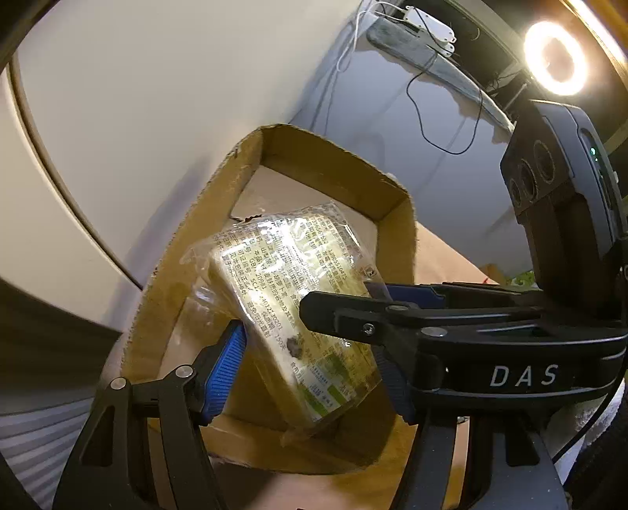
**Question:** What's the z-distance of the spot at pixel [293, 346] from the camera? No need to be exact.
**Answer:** 11 cm.

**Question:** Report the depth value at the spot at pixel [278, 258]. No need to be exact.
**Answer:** 11 cm.

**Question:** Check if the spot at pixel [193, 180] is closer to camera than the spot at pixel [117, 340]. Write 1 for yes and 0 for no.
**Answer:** 0

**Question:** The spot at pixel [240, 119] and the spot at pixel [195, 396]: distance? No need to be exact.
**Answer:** 25 cm.

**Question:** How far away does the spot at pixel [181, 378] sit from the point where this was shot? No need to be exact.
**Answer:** 7 cm.

